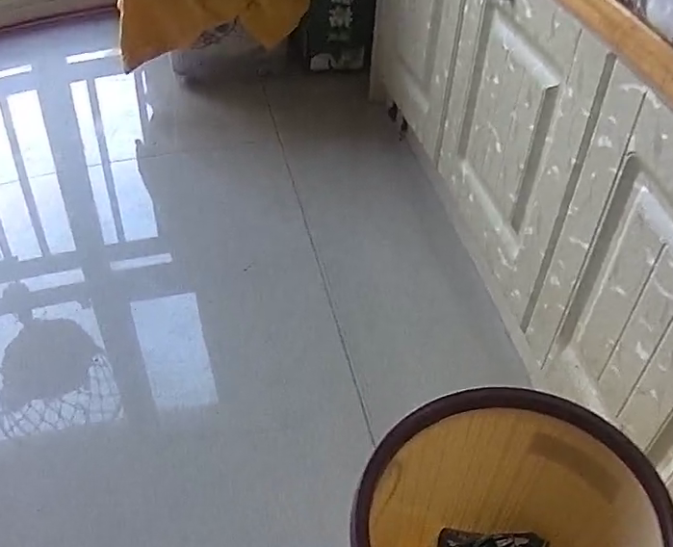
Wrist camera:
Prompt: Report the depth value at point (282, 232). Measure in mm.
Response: 1098 millimetres

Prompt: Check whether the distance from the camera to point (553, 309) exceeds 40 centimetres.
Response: Yes

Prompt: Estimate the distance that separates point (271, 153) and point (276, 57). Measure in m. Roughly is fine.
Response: 0.29 metres

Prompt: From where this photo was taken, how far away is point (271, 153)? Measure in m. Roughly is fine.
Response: 1.25 metres

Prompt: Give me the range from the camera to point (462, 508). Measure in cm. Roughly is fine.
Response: 65 centimetres

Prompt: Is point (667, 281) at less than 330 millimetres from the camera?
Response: No

